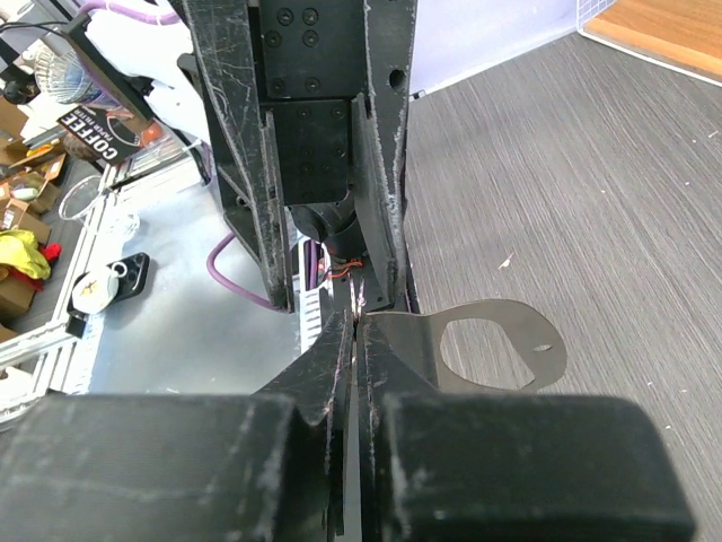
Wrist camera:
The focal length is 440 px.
From where the camera is, is the point at column 302, row 220 the more distant one compared to the point at column 316, row 55? -> yes
Is it the point at column 551, row 112 or the point at column 292, row 96 that's farther from the camera? -> the point at column 551, row 112
distance camera the point at column 672, row 24
No need to be exact. -> approx. 21 inches
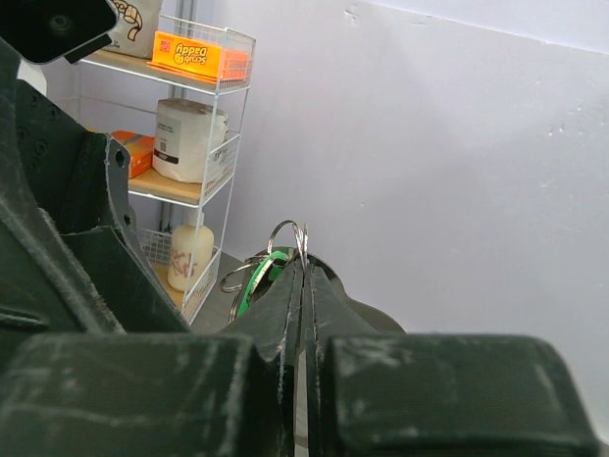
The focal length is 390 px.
From where the camera is, is the point at column 396, row 72 the more distant one compared to the point at column 529, row 22? -> yes
Is it the point at column 26, row 274 or the point at column 539, row 107 that's farther from the camera? -> the point at column 539, row 107
distance camera the point at column 145, row 24
No need to be exact. -> approx. 22 inches
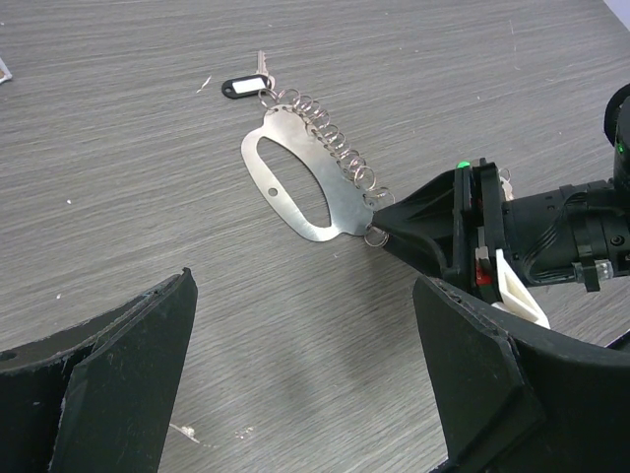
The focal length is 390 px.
From where the camera is, is the point at column 268, row 286 the more distant one compared to the point at column 567, row 201? -> yes
Is it the point at column 238, row 90 or the point at column 22, row 327 that's farther from the camera? -> the point at column 238, row 90
distance camera the point at column 296, row 372
No need to be exact. -> approx. 11 inches
